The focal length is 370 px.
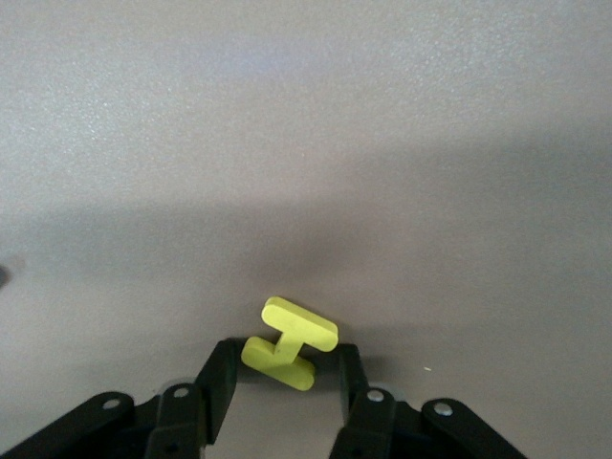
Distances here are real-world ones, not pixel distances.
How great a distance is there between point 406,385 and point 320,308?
50 mm

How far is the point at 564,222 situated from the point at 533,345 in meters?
0.051

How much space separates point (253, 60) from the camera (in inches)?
5.12

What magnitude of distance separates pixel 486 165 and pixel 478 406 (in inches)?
3.98

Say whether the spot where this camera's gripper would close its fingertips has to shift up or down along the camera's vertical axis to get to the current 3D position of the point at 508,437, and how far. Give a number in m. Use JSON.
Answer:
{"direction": "down", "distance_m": 0.026}

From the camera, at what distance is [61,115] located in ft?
0.451

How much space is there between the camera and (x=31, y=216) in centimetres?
14.7

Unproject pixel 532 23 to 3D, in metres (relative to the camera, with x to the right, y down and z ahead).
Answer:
(0.075, -0.071, 0.123)

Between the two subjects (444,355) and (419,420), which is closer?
(419,420)

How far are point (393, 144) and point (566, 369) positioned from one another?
117 mm

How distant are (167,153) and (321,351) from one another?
9.9cm

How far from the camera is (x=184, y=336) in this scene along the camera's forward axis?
156 millimetres

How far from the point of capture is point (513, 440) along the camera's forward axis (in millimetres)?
159

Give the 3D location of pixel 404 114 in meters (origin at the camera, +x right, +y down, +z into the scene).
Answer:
(0.034, -0.043, 0.132)

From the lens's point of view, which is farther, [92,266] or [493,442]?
[92,266]

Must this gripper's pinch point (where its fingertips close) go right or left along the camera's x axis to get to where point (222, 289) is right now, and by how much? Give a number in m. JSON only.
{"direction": "left", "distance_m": 0.025}

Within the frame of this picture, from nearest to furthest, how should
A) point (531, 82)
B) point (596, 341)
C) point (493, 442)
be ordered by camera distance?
point (493, 442)
point (531, 82)
point (596, 341)

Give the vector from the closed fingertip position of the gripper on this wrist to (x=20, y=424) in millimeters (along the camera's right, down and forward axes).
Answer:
(-123, 26, 6)

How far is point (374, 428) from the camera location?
0.094 m

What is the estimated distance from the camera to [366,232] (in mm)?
142

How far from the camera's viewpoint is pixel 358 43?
127 millimetres

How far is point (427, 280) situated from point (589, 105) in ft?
0.272

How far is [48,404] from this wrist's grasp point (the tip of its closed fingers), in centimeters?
10.9

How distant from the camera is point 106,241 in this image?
5.83 inches

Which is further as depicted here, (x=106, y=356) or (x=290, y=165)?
(x=106, y=356)

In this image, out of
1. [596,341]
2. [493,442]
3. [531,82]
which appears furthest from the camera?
[596,341]

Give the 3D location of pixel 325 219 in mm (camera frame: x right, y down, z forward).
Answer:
(6, -5, 142)
